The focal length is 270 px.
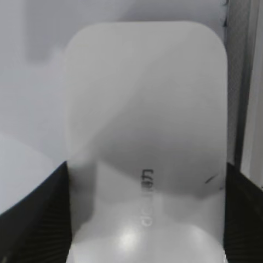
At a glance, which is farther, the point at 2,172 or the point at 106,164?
the point at 2,172

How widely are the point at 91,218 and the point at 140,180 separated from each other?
25 millimetres

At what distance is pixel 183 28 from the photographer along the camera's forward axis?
94mm

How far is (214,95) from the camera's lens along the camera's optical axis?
98 mm

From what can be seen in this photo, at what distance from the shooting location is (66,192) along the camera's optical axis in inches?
3.98

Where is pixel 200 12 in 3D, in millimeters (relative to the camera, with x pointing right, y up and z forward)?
(31, 53, 117)

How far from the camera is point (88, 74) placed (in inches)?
3.91

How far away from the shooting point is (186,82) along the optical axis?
0.097 meters

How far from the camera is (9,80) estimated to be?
0.435 ft

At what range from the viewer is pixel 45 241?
0.276 feet

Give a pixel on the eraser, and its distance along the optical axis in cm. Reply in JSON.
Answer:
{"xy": [144, 109], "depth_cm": 10.0}

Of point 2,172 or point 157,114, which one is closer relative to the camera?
point 157,114

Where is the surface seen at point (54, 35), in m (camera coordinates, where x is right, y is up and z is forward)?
(-0.035, 0.044, 0.125)

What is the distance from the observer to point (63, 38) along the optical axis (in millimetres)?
125

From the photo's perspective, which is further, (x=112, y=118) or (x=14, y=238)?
(x=112, y=118)

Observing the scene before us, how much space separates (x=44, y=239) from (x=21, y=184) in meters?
0.071

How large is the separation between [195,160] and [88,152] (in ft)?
0.134
